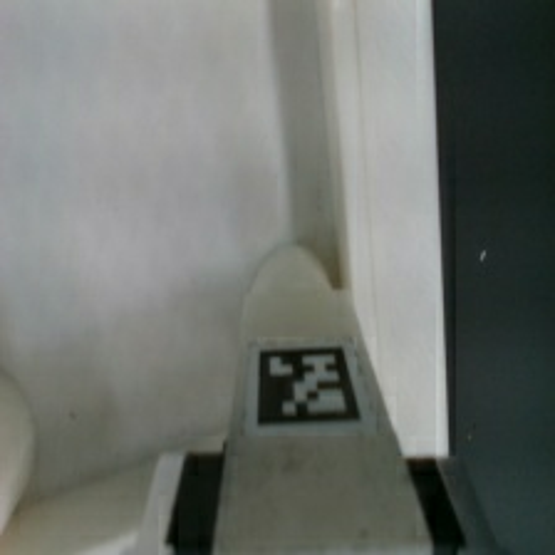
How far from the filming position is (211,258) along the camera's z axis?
0.147 metres

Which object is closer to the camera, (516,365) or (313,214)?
(313,214)

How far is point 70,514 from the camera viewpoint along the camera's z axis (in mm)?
149

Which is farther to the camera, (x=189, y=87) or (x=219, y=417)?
(x=219, y=417)

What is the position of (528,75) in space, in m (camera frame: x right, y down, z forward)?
(0.093, -0.042, 0.148)

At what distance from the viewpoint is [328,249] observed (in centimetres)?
15.0

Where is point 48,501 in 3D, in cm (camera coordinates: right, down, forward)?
(-9.3, 5.1, 15.6)

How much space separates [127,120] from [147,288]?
1.38 inches

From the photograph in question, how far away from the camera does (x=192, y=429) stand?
0.523 ft

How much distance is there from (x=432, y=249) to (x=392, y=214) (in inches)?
0.58

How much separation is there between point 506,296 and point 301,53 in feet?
0.332

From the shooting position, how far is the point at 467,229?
0.507 ft

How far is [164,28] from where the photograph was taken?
132mm

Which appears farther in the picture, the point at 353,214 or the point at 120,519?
the point at 120,519

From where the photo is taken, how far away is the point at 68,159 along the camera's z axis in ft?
0.451

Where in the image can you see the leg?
[305,372]

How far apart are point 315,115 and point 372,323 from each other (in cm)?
4.7

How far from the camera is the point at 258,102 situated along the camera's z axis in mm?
138
